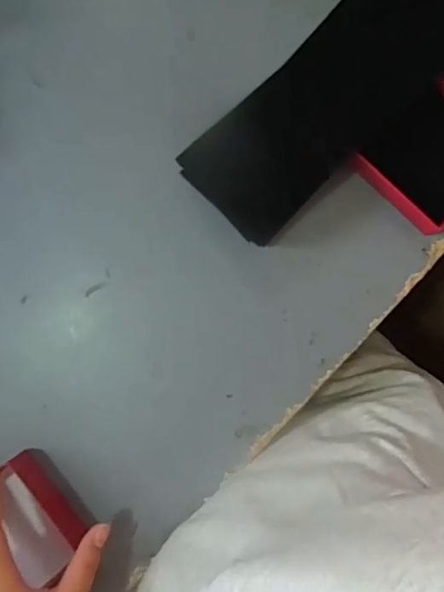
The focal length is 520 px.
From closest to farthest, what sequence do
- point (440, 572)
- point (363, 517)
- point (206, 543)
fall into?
1. point (440, 572)
2. point (363, 517)
3. point (206, 543)

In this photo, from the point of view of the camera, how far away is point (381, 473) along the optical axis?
37.3 centimetres

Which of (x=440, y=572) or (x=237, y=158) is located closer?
(x=440, y=572)

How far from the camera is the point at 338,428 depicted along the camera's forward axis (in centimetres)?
41.8

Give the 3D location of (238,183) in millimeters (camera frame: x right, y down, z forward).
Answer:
(13, -89, 397)

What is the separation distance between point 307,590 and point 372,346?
303mm

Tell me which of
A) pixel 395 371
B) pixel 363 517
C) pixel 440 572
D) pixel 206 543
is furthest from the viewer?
pixel 395 371

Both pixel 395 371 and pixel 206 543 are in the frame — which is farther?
pixel 395 371

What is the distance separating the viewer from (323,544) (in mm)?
274

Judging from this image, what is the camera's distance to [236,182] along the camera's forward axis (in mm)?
397

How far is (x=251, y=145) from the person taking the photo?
15.44 inches

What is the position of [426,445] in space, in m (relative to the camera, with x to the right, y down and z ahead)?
(0.152, 0.108, 0.405)

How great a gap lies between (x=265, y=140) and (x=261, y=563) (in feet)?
0.917

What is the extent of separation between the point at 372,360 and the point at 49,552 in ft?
1.032

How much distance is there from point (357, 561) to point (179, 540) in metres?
0.179

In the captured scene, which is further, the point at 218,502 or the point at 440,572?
the point at 218,502

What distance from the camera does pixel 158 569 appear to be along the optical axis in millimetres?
393

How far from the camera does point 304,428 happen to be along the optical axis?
0.424 m

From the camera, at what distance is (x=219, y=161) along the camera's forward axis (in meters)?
0.388

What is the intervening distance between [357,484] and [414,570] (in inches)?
5.20

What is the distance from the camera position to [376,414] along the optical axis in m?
0.427

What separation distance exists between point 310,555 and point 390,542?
0.040 meters

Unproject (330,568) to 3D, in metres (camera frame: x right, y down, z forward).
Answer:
(0.050, 0.123, 0.258)
